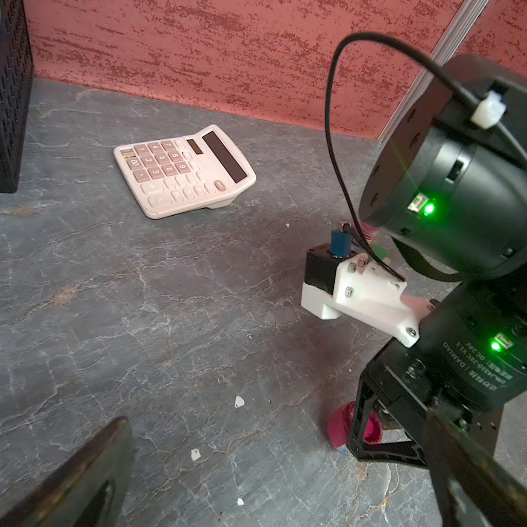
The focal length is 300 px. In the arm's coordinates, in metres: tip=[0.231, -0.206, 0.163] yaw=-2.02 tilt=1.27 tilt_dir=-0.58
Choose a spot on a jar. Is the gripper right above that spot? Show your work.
Jar: at (340, 426)
Where the gripper would land: (189, 502)
Gap right in the picture ≈ 0.109 m
Gap up in the picture ≈ 0.048 m
Picture right, in the arm's axes = (cos(yaw), sin(yaw)) = (cos(-2.02), sin(-2.02)) = (-0.434, -0.901)
Picture up, in the arm's axes = (-sin(yaw), cos(yaw)) = (0.901, -0.434)
Move = gap right × picture right + gap up × picture up = 0.109 × (-0.434, -0.901) + 0.048 × (0.901, -0.434) = (-0.004, -0.119) m
Goal = tip + move = (0.231, -0.206) + (-0.004, -0.119) = (0.227, -0.325) m
Distance to move = √((-0.004)² + (-0.119)²) = 0.119 m
Lined up (within 0.02 m)? 0.119 ≥ 0.02, so no
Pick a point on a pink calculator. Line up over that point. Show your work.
Pink calculator: at (184, 171)
Where the gripper would land: (189, 502)
Gap right in the picture ≈ -0.073 m
Gap up in the picture ≈ 0.304 m
Picture right, in the arm's axes = (cos(yaw), sin(yaw)) = (cos(-2.02), sin(-2.02)) = (-0.434, -0.901)
Picture up, in the arm's axes = (-sin(yaw), cos(yaw)) = (0.901, -0.434)
Move = gap right × picture right + gap up × picture up = -0.073 × (-0.434, -0.901) + 0.304 × (0.901, -0.434) = (0.306, -0.066) m
Goal = tip + move = (0.231, -0.206) + (0.306, -0.066) = (0.537, -0.272) m
Distance to move = √(0.306² + (-0.066)²) = 0.313 m
Already lined up (within 0.02 m)? 0.313 ≥ 0.02, so no
